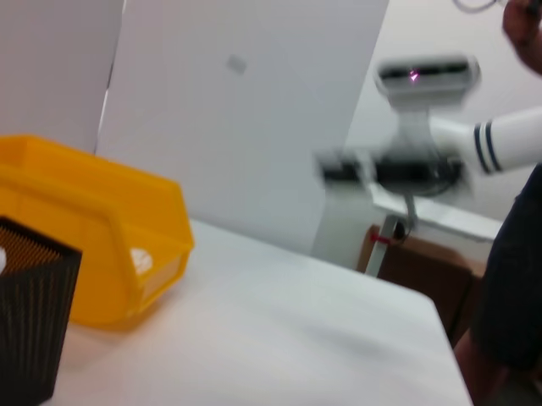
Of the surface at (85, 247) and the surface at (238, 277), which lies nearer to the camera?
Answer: surface at (85, 247)
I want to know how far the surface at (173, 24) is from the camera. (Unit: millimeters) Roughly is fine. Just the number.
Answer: 818
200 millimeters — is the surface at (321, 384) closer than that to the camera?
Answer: No.
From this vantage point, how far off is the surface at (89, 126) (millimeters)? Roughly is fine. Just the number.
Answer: 846
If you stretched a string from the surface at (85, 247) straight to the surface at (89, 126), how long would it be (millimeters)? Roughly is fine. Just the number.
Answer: 466
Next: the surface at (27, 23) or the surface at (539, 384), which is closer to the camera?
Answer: surface at (27, 23)
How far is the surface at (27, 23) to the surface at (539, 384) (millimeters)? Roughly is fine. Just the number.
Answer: 2724
